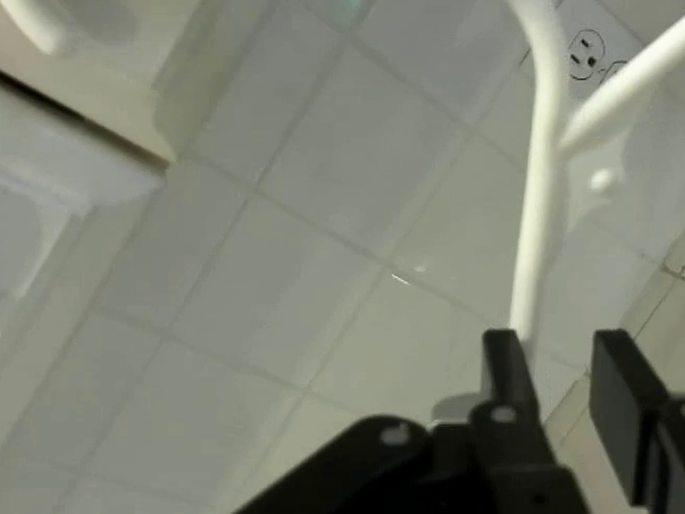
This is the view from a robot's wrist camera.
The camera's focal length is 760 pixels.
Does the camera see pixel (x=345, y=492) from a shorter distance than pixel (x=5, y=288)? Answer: yes
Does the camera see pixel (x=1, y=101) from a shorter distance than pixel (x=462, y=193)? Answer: yes
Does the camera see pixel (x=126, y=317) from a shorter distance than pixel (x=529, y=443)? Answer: no
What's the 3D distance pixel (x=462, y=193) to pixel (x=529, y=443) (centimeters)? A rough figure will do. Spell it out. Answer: forty-two centimetres
